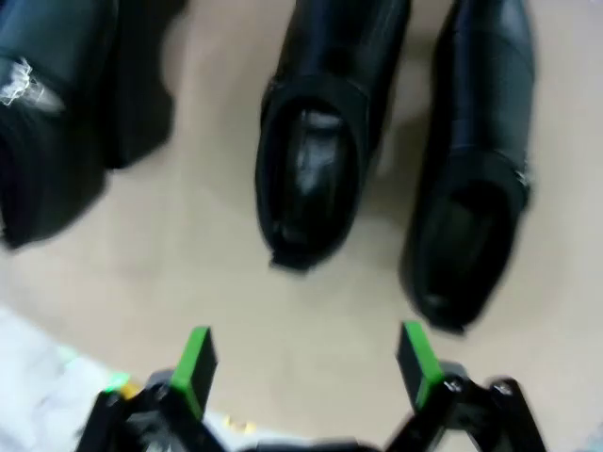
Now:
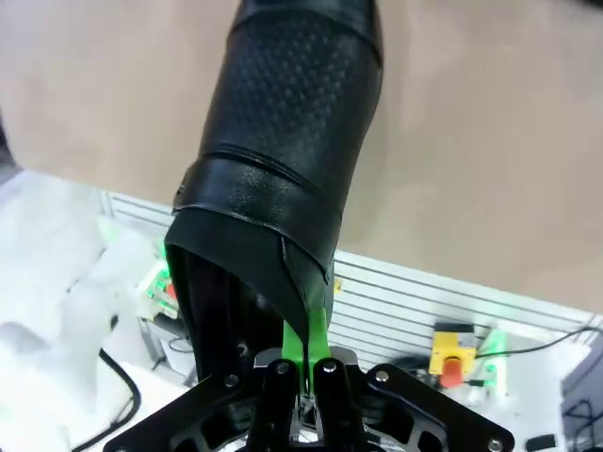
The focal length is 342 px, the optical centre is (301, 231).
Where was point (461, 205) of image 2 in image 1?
[319, 404]
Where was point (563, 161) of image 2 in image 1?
[397, 381]
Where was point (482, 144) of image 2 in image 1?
[330, 373]
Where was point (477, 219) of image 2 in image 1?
[333, 411]
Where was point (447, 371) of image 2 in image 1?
out of view
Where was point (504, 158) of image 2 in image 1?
[347, 380]
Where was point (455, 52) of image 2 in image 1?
[306, 320]
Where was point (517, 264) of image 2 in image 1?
[370, 435]
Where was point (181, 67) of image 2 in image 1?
[121, 293]
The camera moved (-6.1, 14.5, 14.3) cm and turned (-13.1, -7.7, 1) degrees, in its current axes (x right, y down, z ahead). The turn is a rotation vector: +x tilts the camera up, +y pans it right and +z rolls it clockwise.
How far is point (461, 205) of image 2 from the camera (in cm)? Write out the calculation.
Same point in image 1: (319, 404)
Lens distortion: too large to triangulate
Depth ≈ 28.2 cm
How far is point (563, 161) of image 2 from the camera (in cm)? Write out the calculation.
Same point in image 1: (397, 381)
Lens distortion: too large to triangulate
Depth ≈ 22.4 cm
